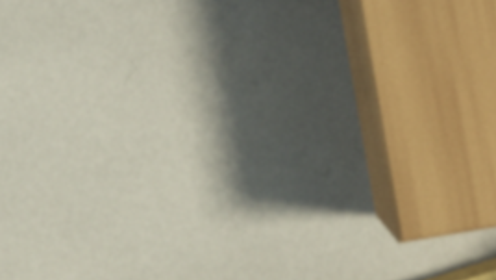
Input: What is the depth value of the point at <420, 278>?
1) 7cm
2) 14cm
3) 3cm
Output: 2
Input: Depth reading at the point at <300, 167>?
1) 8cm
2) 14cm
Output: 2
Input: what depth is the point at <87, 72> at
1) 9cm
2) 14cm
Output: 2
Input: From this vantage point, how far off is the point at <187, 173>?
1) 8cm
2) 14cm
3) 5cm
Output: 2
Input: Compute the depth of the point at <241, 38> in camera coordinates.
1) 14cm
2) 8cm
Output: 1
